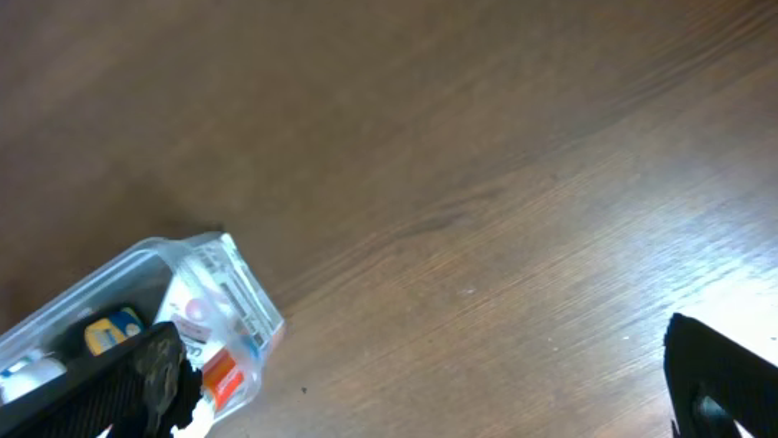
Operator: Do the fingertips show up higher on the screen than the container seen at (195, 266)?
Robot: no
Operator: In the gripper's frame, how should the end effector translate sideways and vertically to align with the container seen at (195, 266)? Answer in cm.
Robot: 14.7 left, 11.9 down
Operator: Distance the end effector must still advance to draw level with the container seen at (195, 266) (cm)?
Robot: 19.5
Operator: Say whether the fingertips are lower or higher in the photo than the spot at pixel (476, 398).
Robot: higher
